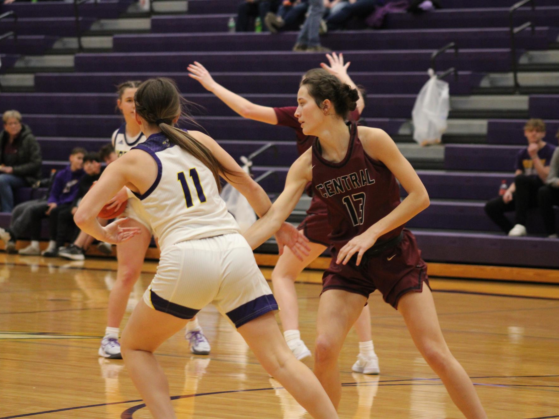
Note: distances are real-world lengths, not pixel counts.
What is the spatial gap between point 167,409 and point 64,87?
733 inches

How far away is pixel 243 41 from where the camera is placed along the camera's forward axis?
2249 centimetres

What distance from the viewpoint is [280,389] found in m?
7.49

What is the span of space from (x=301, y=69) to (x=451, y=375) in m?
15.7

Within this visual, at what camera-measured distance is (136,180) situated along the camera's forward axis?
5.17 m

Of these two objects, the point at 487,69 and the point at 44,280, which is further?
the point at 487,69

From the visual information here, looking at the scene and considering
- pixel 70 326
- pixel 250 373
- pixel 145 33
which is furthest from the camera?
pixel 145 33

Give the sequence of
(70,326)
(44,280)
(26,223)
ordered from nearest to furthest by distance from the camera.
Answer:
(70,326)
(44,280)
(26,223)

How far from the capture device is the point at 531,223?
1592cm

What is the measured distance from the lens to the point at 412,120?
61.7ft

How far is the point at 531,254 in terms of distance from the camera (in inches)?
595

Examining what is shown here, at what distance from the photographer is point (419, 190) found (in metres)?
5.71

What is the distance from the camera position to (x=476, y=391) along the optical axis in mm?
7435

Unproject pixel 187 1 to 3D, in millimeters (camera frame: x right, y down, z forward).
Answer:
(-1487, -3368, 24796)

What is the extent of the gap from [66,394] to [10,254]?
11.7m

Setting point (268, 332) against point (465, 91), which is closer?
point (268, 332)

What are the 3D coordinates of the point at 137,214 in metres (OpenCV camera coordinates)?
(-0.78, 0.03, 8.40)

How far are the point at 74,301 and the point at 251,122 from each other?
26.5ft

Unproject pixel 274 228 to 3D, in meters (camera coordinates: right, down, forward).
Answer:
(-0.02, 0.07, 5.75)

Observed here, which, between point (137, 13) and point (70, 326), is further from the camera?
point (137, 13)

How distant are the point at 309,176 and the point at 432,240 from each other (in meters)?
9.96

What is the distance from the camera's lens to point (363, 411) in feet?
22.1

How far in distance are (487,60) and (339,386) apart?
46.4ft
